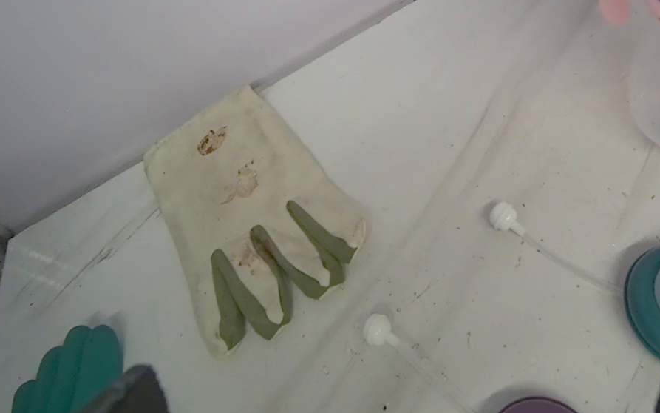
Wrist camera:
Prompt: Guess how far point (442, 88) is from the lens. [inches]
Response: 16.9 in.

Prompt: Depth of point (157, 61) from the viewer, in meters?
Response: 0.525 m.

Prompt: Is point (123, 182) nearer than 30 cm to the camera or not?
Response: No.

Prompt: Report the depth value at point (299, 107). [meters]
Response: 0.498 m.

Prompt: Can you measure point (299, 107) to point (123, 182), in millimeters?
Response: 199 mm.

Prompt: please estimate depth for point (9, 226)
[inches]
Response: 25.2 in.

